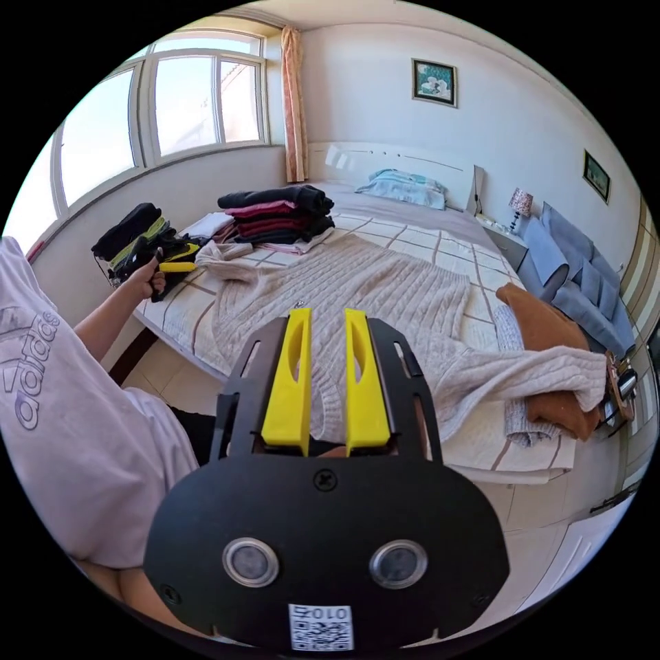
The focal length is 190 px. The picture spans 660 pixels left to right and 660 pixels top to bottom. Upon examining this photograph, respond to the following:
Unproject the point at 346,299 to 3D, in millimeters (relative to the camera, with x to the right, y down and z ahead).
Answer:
(36, -86, 439)

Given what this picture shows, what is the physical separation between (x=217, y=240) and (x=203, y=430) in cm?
69.6

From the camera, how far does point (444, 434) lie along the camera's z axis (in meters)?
0.255

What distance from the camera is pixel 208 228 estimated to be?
2.081ft

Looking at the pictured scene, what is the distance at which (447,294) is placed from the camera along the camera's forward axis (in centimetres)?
45.9

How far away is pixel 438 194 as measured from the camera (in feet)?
4.220

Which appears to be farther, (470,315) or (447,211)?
(447,211)

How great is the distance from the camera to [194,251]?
1.758 ft

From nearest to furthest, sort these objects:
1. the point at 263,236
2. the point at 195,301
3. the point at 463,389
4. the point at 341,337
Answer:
the point at 463,389 → the point at 341,337 → the point at 195,301 → the point at 263,236

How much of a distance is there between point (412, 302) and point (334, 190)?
5.317ft

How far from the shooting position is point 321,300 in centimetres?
43.8

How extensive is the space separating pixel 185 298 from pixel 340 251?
1.700ft

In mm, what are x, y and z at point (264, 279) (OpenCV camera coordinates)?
(-169, -145, 461)

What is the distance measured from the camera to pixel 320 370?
1.109ft

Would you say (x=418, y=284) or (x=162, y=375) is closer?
(x=418, y=284)

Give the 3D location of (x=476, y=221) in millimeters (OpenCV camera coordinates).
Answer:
(1260, -999, 1202)

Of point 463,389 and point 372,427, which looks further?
point 463,389

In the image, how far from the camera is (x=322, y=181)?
1.781 m

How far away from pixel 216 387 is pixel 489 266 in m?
1.448

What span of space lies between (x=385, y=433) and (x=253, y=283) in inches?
19.51

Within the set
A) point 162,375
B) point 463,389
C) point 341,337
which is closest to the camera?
point 463,389

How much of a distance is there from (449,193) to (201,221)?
2.143m

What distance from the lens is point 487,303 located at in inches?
18.53
